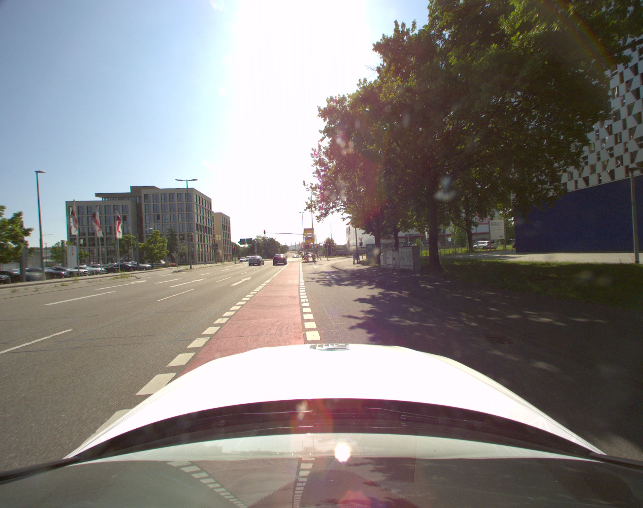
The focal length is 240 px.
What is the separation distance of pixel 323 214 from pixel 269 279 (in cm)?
1201

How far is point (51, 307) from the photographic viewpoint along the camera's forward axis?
303 inches

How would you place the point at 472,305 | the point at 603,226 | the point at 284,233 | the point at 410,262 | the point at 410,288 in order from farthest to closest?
the point at 284,233 → the point at 603,226 → the point at 410,262 → the point at 410,288 → the point at 472,305

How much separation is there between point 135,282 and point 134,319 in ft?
36.2

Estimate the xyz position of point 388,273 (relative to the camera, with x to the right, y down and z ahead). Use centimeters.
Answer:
(392, 131, 1513)

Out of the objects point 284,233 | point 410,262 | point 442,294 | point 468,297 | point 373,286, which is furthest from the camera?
point 284,233

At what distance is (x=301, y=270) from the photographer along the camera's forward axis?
23431 mm

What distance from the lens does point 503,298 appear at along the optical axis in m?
6.66

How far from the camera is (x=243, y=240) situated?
71.3 metres

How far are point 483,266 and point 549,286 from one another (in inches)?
270

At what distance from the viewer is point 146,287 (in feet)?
41.1

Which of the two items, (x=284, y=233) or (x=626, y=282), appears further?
(x=284, y=233)

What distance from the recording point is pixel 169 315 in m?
6.20

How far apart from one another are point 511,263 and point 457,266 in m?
3.05

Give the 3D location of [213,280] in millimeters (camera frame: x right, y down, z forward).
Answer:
(-7057, 1745, 15089)

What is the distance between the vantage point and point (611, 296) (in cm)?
589

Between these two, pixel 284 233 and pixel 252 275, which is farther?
pixel 284 233

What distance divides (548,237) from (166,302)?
91.7 ft

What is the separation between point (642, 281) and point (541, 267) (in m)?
4.74

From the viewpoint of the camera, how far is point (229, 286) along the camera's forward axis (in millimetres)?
11854

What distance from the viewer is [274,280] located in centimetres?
1420

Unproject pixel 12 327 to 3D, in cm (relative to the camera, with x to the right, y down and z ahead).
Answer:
(-705, 167, 541)
